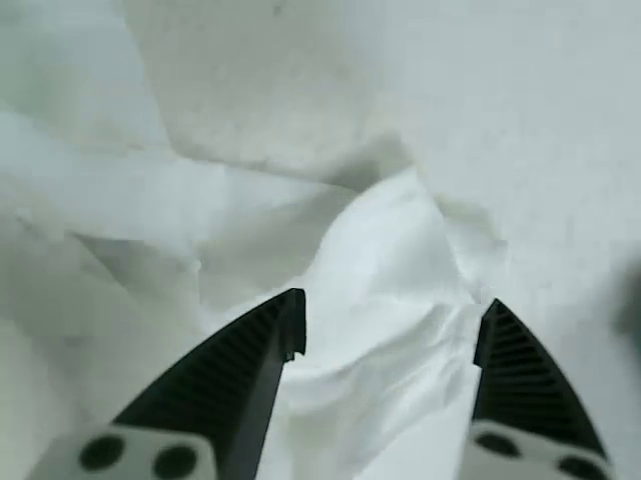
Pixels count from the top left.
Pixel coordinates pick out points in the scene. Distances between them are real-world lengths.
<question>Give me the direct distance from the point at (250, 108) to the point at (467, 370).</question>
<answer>15.8 cm</answer>
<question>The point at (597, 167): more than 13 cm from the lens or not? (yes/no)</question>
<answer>Yes</answer>
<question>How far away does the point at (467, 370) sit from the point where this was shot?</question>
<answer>21.9 cm</answer>
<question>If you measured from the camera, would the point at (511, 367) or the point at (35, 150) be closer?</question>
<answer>The point at (511, 367)</answer>
